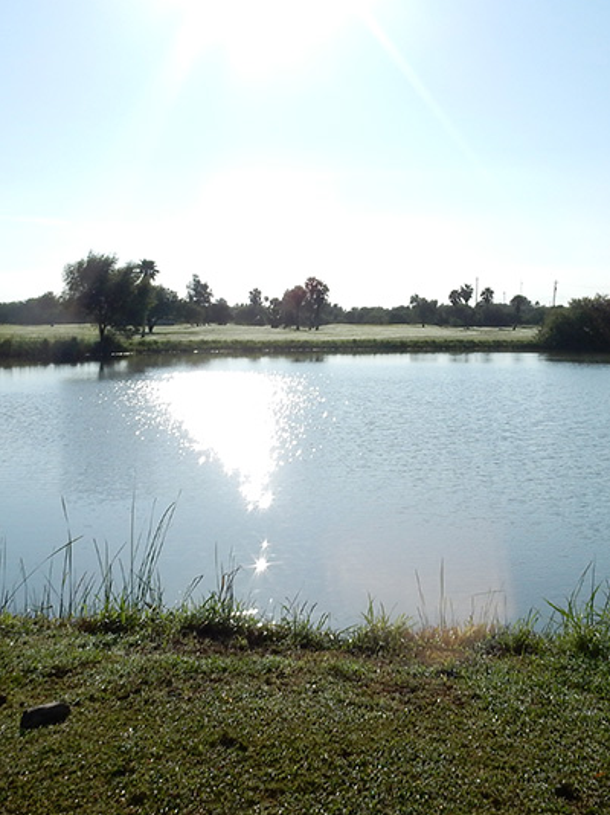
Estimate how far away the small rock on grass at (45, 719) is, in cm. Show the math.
Endpoints: (19, 722), (71, 709)
Real size ≈ 33.5 cm
Apparent size = √((71 − 19)² + (722 − 709)²) = 54 px
Focal length ≈ 810 px
Distance from the camera = focal length × real size ÷ apparent size = 810 × 33.5 ÷ 54 = 502.5 cm
